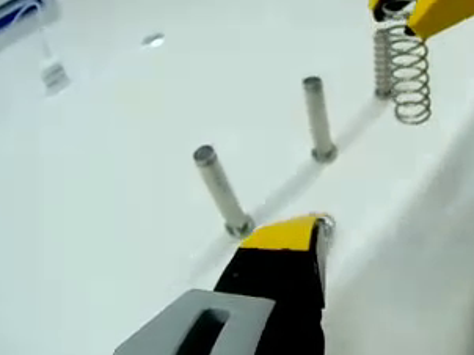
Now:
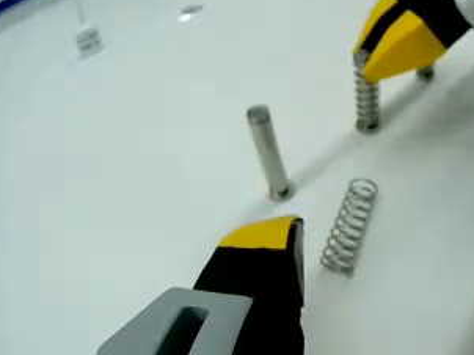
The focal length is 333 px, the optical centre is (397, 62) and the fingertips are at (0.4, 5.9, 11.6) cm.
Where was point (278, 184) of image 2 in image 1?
[236, 221]
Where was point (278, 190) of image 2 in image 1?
[237, 227]
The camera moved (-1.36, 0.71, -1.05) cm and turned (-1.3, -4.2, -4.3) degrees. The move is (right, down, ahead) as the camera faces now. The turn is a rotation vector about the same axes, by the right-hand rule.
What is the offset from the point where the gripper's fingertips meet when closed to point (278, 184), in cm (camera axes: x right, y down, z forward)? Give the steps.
In image 1: (236, 221)
Lens distortion: too large to triangulate
Depth by eye ≈ 16.3 cm
Right of the camera ≈ -6.4 cm
Down from the camera ≈ 6.6 cm
Offset = (right, down, depth) - fingertips = (-6.4, 6.6, 16.3) - (0.4, 5.9, 11.6) = (-6.8, 0.7, 4.7) cm
Between the fingers? no
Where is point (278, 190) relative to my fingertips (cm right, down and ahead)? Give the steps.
In image 1: (237, 227)
Lens distortion: too large to triangulate
Depth by eye ≈ 16.4 cm
Right of the camera ≈ -6.5 cm
Down from the camera ≈ 7.0 cm
Offset = (right, down, depth) - fingertips = (-6.5, 7.0, 16.4) - (0.4, 5.9, 11.6) = (-6.9, 1.1, 4.8) cm
Between the fingers? no
